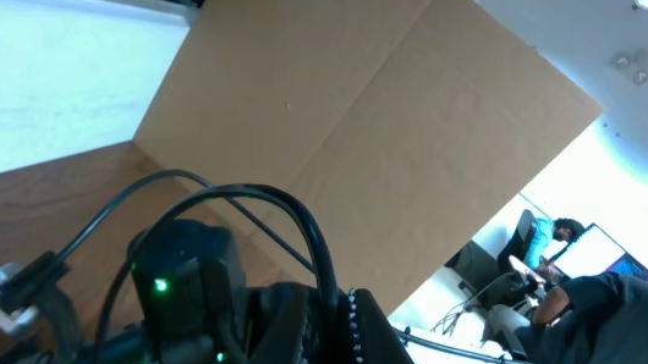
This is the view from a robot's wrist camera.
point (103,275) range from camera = 72 cm
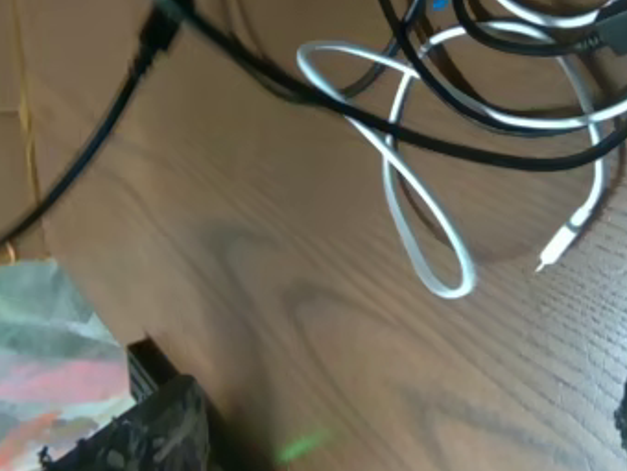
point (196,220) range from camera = 46 cm
